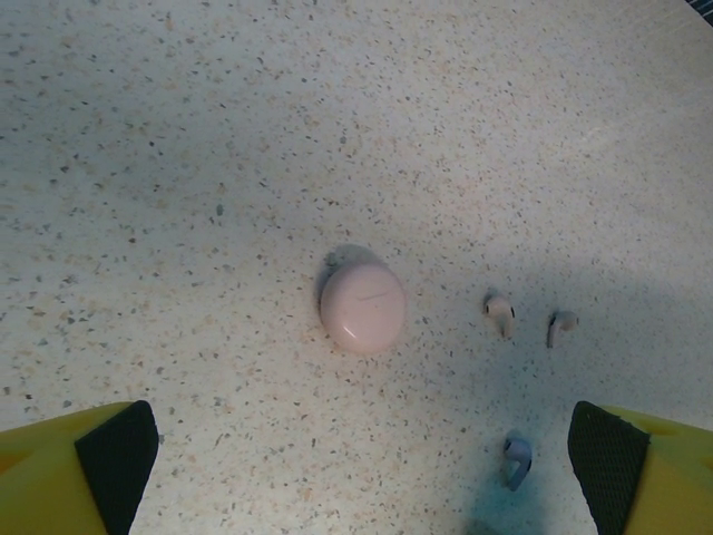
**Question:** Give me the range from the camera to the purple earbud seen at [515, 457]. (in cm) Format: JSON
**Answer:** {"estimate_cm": 28.2}

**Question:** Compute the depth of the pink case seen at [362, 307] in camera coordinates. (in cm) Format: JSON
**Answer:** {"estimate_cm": 22.0}

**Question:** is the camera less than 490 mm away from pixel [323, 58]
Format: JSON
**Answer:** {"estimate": true}

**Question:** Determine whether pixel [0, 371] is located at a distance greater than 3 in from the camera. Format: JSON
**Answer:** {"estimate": true}

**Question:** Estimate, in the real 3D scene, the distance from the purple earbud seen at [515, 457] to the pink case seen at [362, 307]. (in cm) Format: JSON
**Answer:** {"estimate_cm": 15.8}

